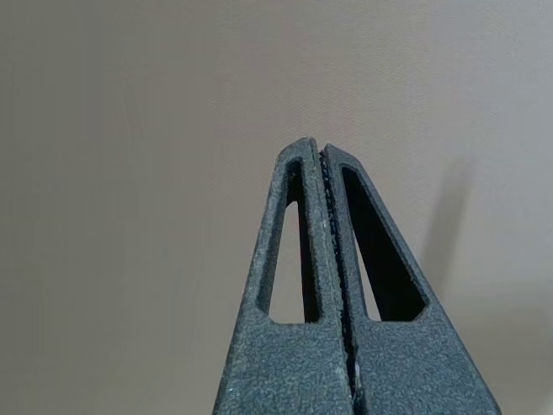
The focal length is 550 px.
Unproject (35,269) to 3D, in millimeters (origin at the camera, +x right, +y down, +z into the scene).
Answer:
(-219, 56, 497)

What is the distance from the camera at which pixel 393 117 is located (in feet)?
1.403

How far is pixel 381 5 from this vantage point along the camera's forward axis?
0.376 metres

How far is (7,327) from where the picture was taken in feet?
1.766

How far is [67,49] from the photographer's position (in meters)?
0.381

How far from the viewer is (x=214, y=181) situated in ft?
1.481

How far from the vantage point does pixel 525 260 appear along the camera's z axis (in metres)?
0.524

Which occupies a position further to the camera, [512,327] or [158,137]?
[512,327]

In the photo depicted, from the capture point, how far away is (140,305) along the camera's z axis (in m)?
0.530

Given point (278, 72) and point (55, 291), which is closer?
point (278, 72)

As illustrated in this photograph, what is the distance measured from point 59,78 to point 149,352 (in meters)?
0.301

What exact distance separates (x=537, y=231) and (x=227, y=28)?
0.335 meters

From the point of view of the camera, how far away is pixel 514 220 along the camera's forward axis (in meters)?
0.494

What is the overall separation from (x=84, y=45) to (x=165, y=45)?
57mm

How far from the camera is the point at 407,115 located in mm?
428

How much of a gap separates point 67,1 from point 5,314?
1.042 ft

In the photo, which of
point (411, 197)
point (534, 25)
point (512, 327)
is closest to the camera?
point (534, 25)

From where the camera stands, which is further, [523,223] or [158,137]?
[523,223]

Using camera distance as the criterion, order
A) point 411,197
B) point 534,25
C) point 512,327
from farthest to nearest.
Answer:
point 512,327 → point 411,197 → point 534,25

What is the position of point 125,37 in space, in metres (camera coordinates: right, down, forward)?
(-0.106, -0.120, 0.378)

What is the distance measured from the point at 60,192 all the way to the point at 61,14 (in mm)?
149

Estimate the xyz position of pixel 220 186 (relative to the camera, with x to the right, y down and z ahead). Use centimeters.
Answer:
(-4.6, -1.8, 45.5)

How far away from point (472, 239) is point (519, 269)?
0.068 metres
